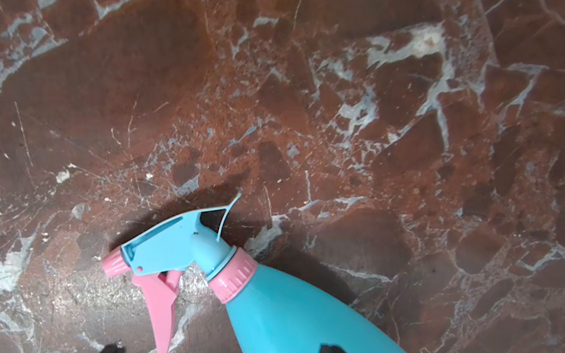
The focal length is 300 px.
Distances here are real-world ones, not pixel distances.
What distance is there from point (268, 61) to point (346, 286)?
0.515 ft

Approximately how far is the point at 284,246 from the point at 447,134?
13.0cm

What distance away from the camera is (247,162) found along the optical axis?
0.193m

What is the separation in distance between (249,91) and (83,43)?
0.323 ft

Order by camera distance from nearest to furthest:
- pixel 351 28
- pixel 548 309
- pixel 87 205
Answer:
pixel 87 205 < pixel 351 28 < pixel 548 309

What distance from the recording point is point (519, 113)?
24.3 cm

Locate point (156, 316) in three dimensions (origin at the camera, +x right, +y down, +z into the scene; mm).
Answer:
(-78, 81, 170)

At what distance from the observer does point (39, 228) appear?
0.526 feet

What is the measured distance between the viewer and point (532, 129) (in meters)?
0.249

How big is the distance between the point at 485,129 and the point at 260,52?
16.3 cm

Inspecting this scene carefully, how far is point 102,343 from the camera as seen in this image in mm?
186

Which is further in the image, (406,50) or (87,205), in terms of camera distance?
(406,50)

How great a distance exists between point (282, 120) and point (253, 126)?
0.019m

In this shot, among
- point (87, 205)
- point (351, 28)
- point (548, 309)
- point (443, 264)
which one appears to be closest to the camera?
point (87, 205)

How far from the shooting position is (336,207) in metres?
0.217

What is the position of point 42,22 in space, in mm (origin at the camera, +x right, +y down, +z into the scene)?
(-132, -80, 144)

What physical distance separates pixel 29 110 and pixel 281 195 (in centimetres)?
16.2

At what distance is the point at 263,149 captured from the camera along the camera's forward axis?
194 mm

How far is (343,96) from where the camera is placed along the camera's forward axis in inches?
8.01

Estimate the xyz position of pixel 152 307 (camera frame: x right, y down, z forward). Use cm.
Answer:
(-8.0, 7.6, 17.0)

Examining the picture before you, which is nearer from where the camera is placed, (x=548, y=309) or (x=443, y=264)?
(x=443, y=264)

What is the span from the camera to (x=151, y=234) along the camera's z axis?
172 mm
